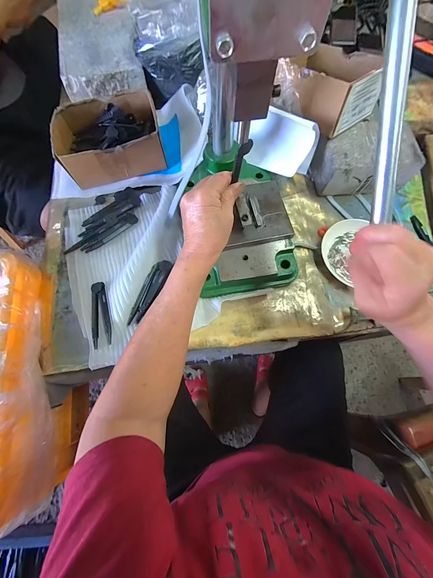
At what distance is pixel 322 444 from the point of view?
1.519ft

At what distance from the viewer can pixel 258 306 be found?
369 millimetres

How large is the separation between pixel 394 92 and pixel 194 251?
21.1 cm

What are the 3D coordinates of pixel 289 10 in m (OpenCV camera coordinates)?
(0.044, -0.170, 0.151)

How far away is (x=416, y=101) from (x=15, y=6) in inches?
30.90

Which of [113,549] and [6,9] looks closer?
[113,549]

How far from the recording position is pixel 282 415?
1.675 ft

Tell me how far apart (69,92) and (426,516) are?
0.906m

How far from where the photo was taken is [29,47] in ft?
2.182

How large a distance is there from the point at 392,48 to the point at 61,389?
0.488 metres

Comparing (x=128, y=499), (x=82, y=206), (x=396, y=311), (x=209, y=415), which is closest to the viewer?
(x=128, y=499)

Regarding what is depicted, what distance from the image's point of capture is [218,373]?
0.845 meters

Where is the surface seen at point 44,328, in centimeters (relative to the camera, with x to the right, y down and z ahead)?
(-25.3, 5.8, 36.2)

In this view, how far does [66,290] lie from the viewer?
1.201ft

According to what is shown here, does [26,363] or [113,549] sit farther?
[26,363]

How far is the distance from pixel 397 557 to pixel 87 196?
21.58 inches

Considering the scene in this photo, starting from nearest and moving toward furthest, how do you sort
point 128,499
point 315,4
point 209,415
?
point 315,4, point 128,499, point 209,415

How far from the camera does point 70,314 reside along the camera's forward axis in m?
0.359

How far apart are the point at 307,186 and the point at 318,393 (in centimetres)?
40.4

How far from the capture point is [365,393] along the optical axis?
805mm

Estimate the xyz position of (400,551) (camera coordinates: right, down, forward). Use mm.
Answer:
(125, 179, 168)

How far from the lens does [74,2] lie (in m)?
0.472
